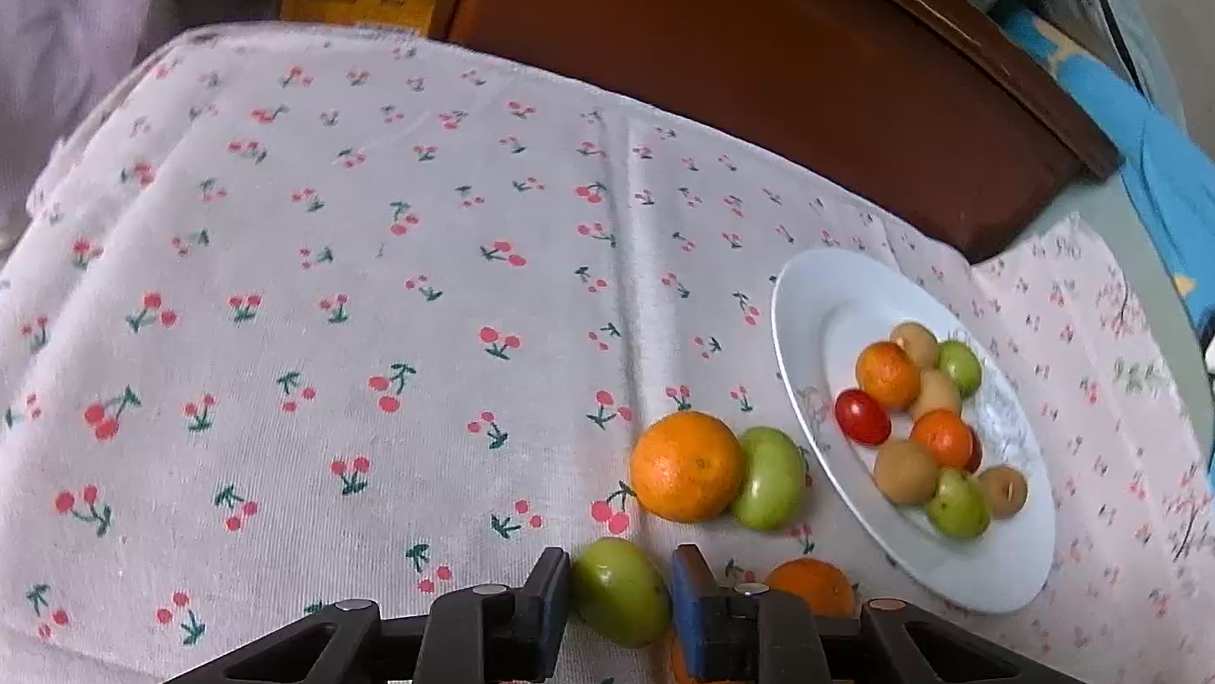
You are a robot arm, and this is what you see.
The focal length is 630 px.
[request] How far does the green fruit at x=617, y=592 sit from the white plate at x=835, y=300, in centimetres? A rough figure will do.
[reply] 21 cm.
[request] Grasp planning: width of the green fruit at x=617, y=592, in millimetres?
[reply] 23 mm.
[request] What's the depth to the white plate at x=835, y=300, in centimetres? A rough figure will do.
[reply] 30 cm.
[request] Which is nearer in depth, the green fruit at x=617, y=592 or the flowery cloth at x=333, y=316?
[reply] The green fruit.
